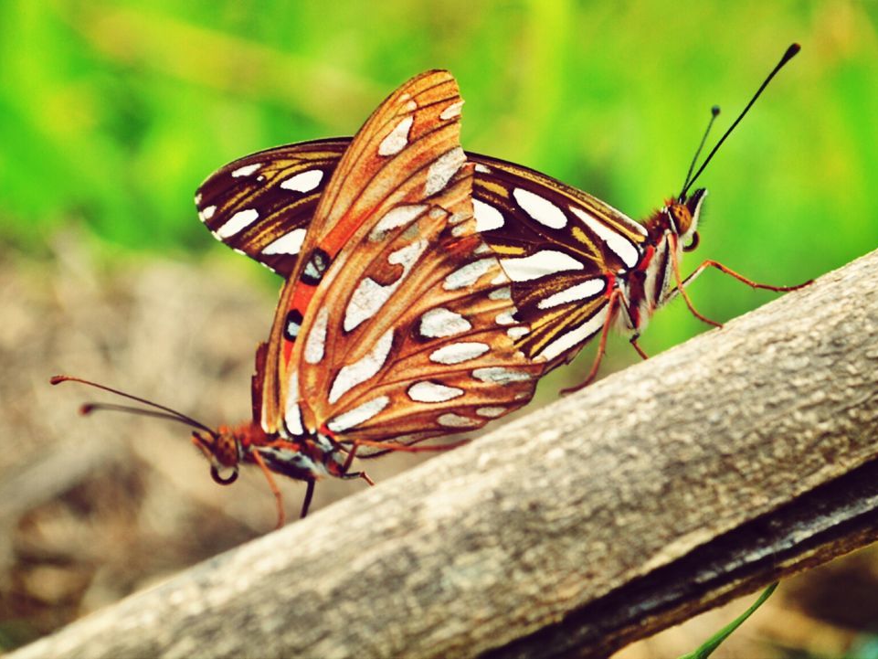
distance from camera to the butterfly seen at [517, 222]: 99 millimeters
